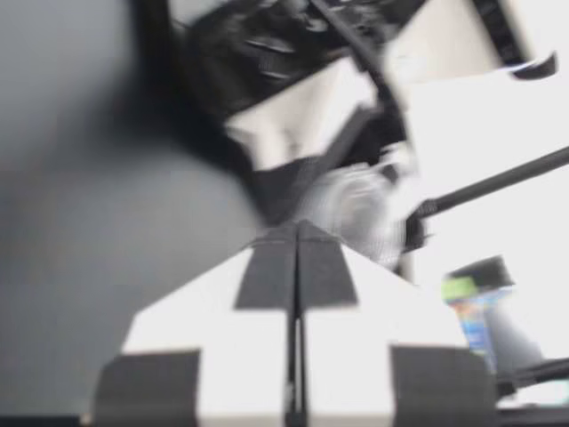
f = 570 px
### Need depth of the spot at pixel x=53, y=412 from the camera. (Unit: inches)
11.4 in

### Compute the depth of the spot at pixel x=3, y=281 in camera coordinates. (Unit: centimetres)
29.0 cm

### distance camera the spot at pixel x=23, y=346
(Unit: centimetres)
28.8 cm

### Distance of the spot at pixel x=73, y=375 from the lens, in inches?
12.2 in

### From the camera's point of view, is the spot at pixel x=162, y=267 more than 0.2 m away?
yes

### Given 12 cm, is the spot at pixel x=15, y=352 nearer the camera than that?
no

